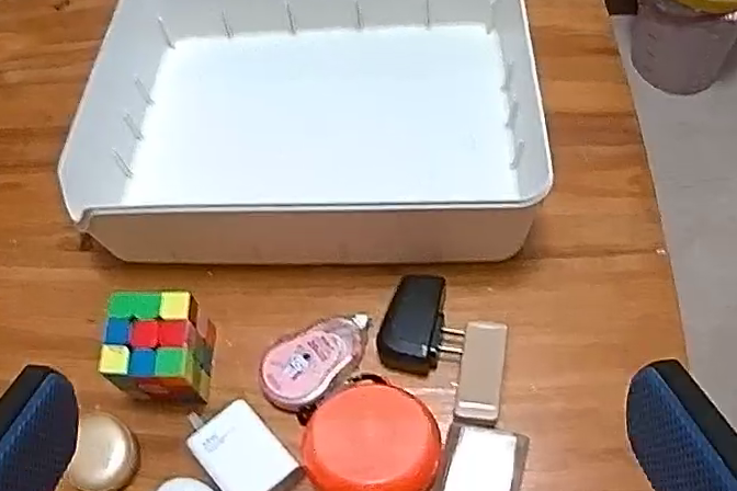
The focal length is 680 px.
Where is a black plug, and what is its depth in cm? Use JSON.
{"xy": [414, 337], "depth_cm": 39.2}
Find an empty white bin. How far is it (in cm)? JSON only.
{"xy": [313, 241], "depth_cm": 41.5}
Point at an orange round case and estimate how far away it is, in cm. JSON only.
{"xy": [370, 444], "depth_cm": 33.9}
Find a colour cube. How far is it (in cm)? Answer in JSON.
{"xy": [156, 345], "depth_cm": 37.3}
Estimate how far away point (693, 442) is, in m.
0.085
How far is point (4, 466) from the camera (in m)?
0.082
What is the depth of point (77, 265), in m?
0.469
